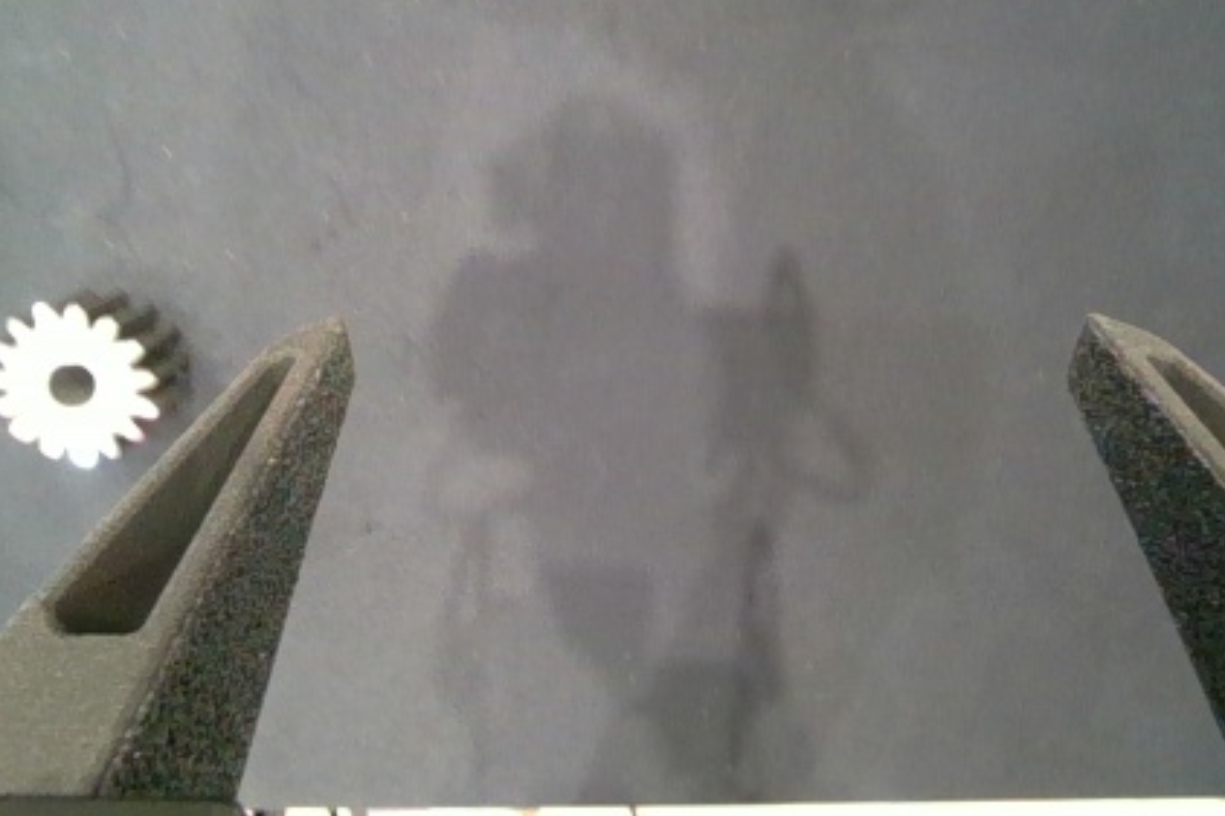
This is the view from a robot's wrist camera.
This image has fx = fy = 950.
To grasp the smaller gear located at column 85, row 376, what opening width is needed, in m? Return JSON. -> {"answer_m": 0.057}
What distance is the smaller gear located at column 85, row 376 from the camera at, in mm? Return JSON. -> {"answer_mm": 299}
